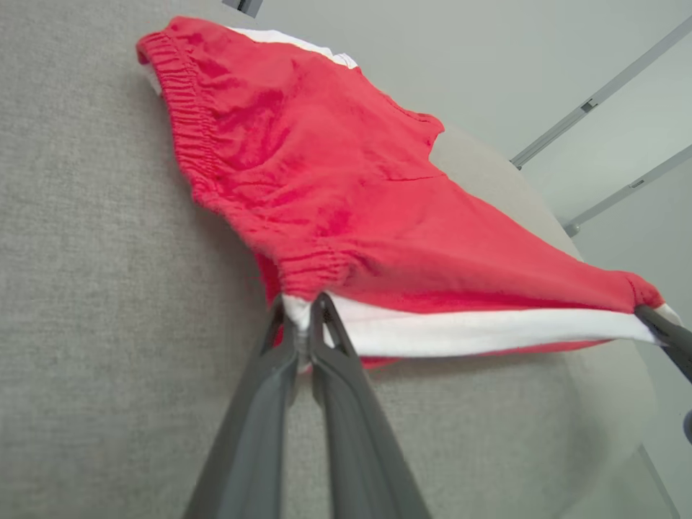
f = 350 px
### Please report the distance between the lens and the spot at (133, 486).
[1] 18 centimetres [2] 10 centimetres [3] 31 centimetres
2

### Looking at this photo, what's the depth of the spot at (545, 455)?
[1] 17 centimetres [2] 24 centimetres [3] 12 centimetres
2

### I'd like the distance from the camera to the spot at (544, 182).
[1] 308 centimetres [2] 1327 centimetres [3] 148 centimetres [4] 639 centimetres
3

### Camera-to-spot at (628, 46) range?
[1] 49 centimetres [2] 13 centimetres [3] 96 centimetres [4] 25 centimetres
3

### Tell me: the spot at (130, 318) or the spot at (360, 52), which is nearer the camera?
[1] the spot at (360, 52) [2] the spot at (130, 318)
2

